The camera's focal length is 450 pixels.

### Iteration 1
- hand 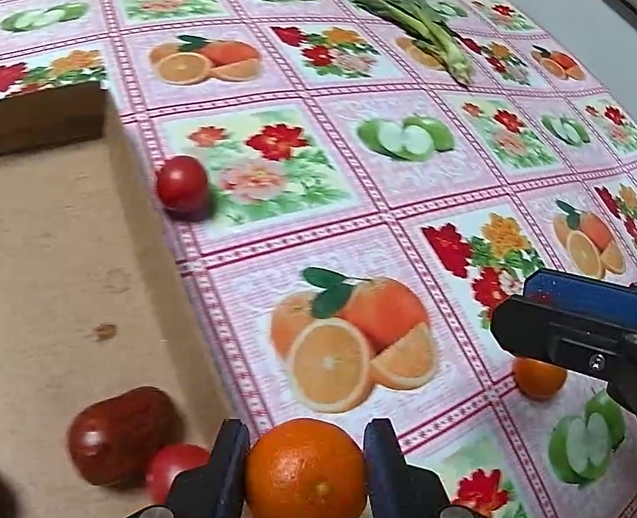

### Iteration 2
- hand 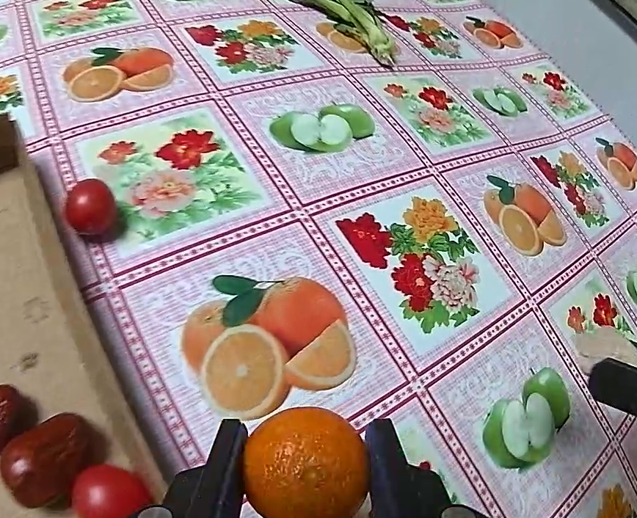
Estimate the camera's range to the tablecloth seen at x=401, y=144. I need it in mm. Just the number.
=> 347
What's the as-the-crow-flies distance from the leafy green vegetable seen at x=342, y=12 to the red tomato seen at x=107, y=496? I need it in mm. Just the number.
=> 464
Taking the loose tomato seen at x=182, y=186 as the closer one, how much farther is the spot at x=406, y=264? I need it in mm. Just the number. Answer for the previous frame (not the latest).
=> 40
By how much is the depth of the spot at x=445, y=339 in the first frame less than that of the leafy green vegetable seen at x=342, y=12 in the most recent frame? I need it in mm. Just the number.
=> 184
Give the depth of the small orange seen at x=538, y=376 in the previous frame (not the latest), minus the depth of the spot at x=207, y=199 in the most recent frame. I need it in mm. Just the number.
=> -44
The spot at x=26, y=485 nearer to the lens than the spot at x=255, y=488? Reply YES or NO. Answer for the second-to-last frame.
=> NO.
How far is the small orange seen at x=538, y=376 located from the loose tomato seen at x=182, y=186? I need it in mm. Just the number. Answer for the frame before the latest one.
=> 218
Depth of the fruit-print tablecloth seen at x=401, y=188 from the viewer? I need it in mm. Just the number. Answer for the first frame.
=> 300
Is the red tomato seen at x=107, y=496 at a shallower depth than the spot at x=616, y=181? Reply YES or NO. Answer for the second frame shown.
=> YES.
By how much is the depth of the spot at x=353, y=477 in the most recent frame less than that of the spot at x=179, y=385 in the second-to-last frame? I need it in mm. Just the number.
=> 87
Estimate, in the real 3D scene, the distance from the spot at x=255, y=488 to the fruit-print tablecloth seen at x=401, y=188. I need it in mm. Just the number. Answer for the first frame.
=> 237
